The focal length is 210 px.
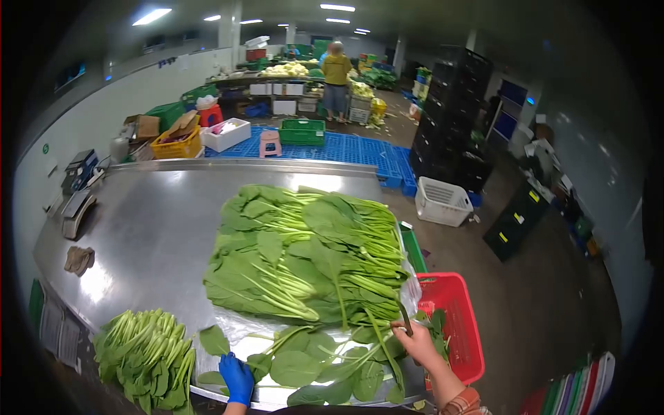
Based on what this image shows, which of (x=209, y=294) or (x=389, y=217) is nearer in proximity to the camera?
(x=209, y=294)

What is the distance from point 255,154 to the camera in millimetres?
2366

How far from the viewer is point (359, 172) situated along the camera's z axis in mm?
1151

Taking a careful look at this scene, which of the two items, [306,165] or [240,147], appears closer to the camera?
[306,165]

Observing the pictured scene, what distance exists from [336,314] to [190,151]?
2371 mm

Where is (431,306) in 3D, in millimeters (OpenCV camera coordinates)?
(594, 587, 1117)

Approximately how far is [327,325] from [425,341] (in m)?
0.264

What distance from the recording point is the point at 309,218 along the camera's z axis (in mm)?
569

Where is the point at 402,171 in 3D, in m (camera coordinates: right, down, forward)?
(0.832, -0.499, 2.529)

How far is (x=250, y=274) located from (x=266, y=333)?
191 millimetres

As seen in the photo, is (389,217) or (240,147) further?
(240,147)

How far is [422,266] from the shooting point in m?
1.368

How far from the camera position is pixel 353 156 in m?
2.574

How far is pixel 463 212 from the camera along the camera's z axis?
1926 millimetres

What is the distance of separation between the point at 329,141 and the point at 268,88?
183.3 centimetres

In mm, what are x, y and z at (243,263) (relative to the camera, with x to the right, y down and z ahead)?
(-236, 134, 502)

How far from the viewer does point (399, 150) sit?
2.825m

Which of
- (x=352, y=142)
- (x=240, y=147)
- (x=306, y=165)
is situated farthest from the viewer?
(x=352, y=142)

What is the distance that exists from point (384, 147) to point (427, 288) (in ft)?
7.176

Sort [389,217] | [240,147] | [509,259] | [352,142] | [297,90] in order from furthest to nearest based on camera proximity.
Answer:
1. [297,90]
2. [352,142]
3. [240,147]
4. [509,259]
5. [389,217]

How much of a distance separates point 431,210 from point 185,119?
279.6cm

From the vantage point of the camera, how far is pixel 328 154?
2494 mm

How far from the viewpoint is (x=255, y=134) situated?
105.09 inches
